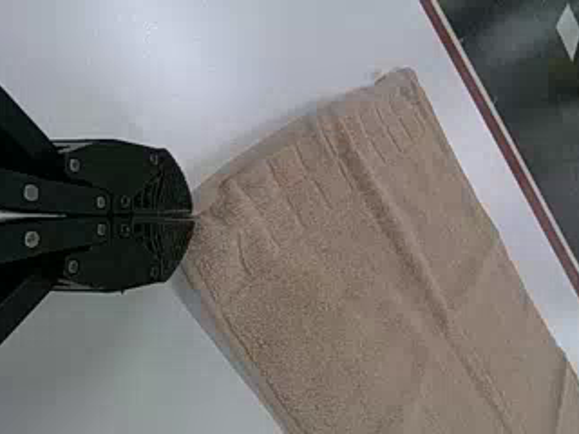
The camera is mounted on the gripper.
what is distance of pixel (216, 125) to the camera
Measured from the camera, pixel (216, 125) is 26.4 cm away.
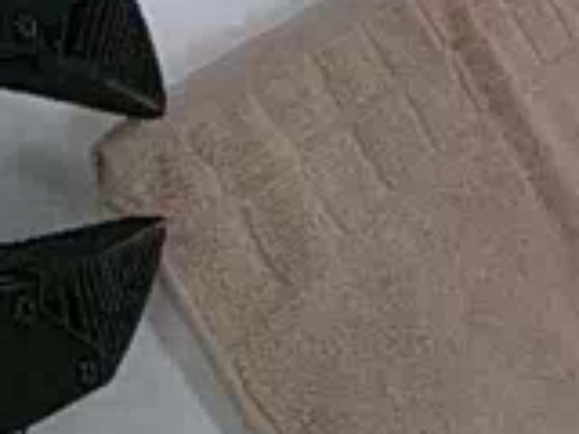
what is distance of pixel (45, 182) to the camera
Measured from the camera, pixel (45, 182) is 22.2 cm away.
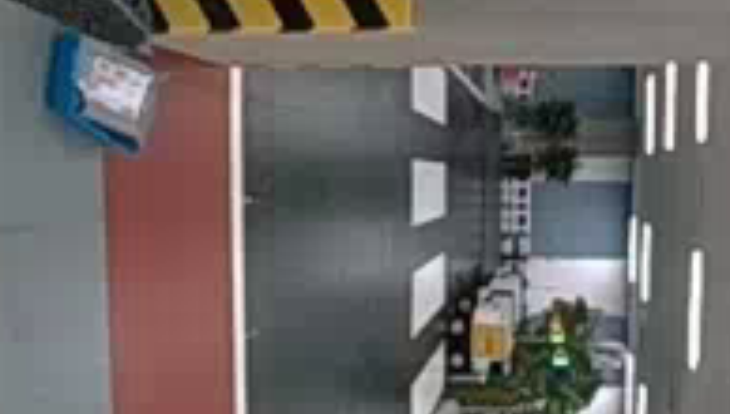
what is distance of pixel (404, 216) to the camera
Measured from the camera, pixel (404, 216) is 642.8 cm away.
